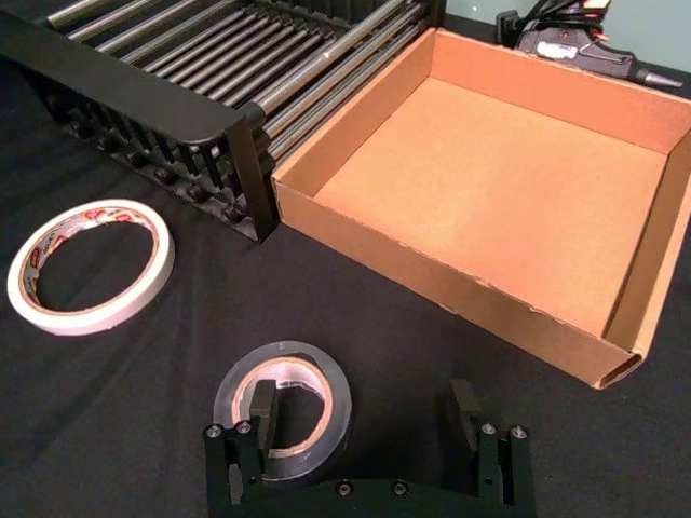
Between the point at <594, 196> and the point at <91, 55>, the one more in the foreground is the point at <91, 55>.
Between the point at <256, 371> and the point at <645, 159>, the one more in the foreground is the point at <256, 371>.
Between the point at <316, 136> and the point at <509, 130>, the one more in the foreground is the point at <316, 136>.
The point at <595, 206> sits 0.272 m from the camera.
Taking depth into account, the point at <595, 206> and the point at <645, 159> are 0.066 m apart.
